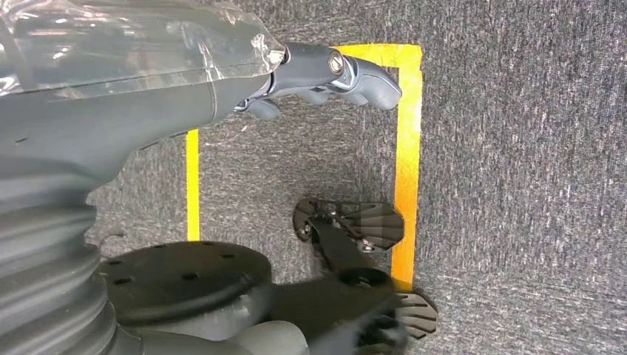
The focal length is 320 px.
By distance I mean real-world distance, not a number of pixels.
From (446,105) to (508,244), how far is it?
248 mm

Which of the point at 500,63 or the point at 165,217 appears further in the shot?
the point at 165,217

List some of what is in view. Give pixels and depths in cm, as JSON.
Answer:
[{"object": "grey carpet", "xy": [517, 148], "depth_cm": 49.9}]

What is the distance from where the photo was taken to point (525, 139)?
0.494m

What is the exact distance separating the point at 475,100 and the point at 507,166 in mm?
117

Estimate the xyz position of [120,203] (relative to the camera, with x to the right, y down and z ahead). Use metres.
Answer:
(-0.506, 0.062, 0.834)

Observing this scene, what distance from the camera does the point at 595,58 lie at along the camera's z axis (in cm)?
45.5

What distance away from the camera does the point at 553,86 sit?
1.562 feet

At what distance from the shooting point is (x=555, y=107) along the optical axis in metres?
0.477

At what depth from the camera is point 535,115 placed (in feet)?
1.599

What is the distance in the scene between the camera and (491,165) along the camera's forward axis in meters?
0.515

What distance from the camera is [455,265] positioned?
546mm

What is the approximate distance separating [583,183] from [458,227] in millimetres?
187

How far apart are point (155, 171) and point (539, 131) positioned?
2.603 feet

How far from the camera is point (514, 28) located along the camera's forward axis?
489mm

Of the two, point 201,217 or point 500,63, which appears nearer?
point 500,63

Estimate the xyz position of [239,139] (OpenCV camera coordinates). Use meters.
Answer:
(-0.159, -0.087, 0.689)
